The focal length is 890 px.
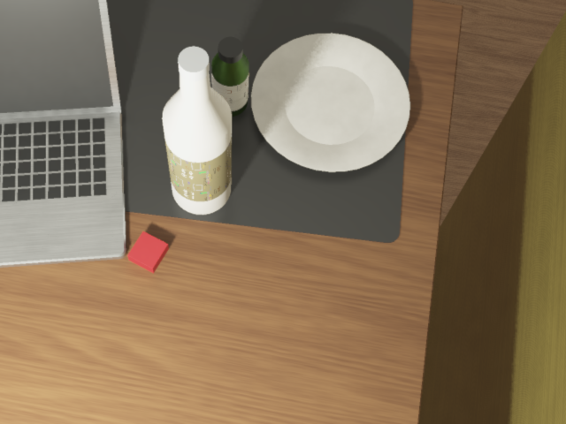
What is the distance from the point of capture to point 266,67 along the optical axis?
3.952 ft

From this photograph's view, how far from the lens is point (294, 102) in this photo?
1.199 metres

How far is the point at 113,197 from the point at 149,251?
0.089 metres

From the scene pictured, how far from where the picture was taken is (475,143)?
2.213 m

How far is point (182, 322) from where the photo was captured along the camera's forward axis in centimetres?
107.6

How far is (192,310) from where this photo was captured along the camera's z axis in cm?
108.2

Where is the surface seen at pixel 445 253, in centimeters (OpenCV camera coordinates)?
(34.5, 8.7, 189.7)

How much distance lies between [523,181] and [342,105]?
1.084 feet

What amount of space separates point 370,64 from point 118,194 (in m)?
0.388

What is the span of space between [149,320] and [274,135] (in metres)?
0.292

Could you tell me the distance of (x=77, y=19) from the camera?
3.522ft

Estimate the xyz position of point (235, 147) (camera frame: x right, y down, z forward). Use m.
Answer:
(-0.062, -0.085, 1.171)

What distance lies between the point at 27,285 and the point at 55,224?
8.2 cm

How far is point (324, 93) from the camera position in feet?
3.960

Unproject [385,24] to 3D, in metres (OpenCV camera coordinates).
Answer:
(0.145, -0.266, 1.262)

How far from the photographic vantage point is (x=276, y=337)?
107.5 cm

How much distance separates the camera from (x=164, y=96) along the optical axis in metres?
1.195
